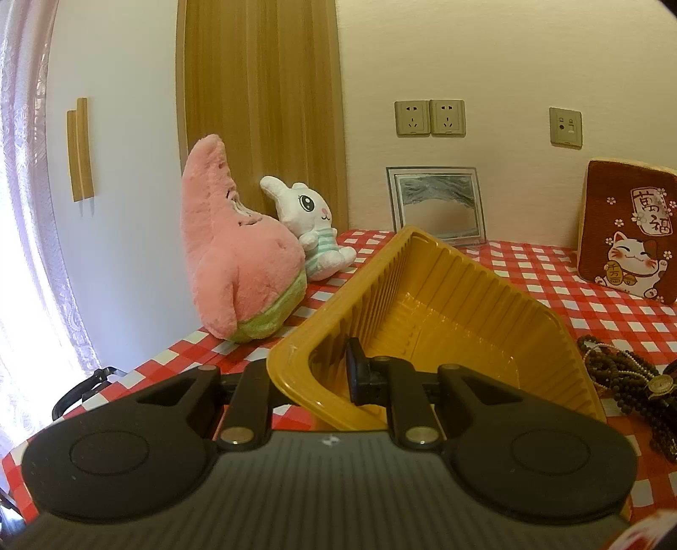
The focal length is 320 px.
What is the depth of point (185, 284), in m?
0.443
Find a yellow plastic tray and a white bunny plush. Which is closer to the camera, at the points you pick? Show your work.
Yellow plastic tray: at (424, 304), depth ≈ 31.5 cm
White bunny plush: at (304, 213), depth ≈ 48.3 cm
Comparison: 31.5 < 48.3
Closer: yellow plastic tray
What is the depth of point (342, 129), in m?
0.761
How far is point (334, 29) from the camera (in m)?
0.653
